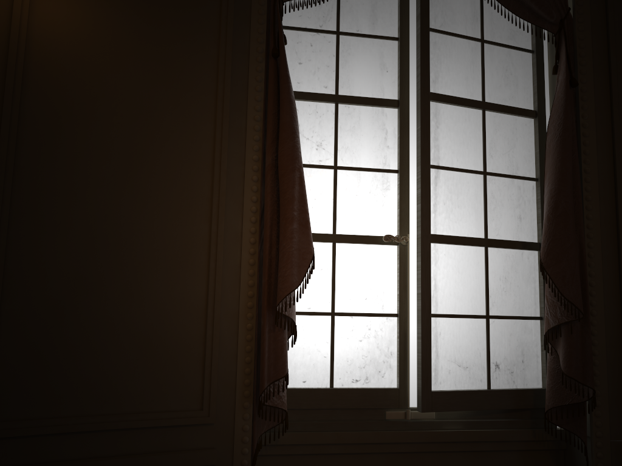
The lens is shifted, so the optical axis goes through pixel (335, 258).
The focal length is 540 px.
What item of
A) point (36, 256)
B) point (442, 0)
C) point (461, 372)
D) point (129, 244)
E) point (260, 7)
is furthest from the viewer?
point (442, 0)

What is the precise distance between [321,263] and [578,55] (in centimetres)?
140

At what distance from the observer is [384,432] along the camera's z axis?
2.18 metres

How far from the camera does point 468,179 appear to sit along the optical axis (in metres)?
2.34

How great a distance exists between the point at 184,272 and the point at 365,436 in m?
0.97

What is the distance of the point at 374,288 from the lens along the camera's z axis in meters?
2.29

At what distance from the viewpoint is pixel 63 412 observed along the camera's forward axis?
5.40 ft

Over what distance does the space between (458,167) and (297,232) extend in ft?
2.83

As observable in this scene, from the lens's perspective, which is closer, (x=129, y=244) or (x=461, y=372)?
(x=129, y=244)

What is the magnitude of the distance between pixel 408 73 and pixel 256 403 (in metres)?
1.56

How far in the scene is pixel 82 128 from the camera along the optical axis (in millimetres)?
1755

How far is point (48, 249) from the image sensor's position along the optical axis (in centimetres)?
167

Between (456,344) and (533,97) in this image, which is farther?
(533,97)

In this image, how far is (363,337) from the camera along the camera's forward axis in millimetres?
2258

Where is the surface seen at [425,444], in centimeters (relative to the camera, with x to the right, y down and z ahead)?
(37, 77, 222)

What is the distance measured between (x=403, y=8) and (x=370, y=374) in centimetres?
165

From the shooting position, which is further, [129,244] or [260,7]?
[260,7]

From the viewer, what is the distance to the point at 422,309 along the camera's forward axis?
218 centimetres

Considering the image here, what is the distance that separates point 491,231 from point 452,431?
2.84ft

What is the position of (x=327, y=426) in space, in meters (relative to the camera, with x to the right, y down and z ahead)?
(-0.04, 0.68, 2.16)

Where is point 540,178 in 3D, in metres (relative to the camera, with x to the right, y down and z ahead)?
(0.93, -0.36, 2.45)

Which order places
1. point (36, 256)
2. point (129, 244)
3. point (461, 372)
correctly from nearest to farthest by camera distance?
point (36, 256)
point (129, 244)
point (461, 372)

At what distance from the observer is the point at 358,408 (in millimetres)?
2197
